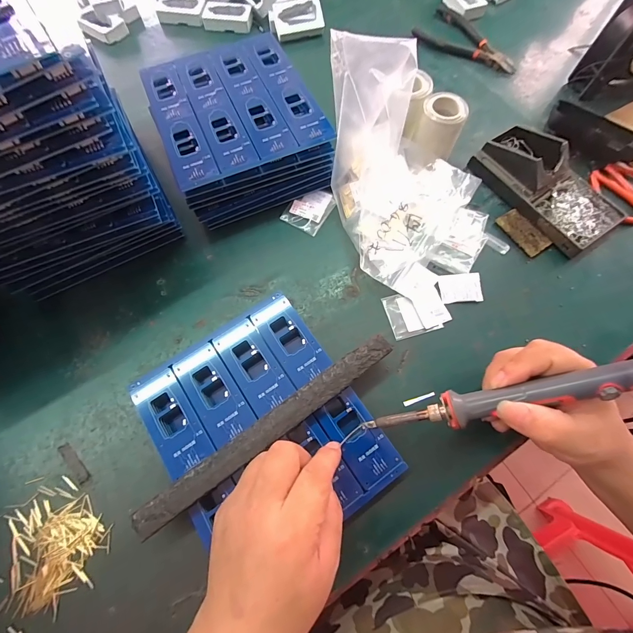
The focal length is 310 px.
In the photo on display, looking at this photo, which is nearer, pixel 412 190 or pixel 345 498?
pixel 345 498

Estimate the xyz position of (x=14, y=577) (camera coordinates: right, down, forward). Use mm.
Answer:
(-241, 209, 251)

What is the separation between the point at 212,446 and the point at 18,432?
0.184 metres

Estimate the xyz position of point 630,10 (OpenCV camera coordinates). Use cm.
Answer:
(35.4, -34.4, 35.4)

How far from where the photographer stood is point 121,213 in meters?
0.284

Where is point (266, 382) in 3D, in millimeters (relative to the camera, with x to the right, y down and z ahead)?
(-45, 59, 282)

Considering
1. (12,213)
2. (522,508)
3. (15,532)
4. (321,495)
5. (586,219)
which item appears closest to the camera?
(321,495)

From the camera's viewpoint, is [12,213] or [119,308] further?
[119,308]

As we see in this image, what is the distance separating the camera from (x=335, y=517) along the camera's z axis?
0.221 metres

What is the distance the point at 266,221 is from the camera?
14.06 inches

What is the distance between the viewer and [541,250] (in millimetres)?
339

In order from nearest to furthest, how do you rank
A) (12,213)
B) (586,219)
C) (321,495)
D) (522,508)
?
1. (321,495)
2. (12,213)
3. (586,219)
4. (522,508)

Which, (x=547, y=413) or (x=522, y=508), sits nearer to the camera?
(x=547, y=413)

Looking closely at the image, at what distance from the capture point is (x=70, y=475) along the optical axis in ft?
0.897

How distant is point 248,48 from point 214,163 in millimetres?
176

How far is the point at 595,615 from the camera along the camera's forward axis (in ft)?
2.828

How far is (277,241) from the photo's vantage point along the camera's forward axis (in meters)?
0.351

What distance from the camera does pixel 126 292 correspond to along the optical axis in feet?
1.094

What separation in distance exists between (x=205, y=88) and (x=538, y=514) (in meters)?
1.271

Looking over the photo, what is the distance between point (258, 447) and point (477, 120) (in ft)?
1.548

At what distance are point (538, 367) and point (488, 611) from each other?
235 millimetres

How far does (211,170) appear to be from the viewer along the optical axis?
11.89 inches

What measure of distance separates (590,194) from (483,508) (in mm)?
392
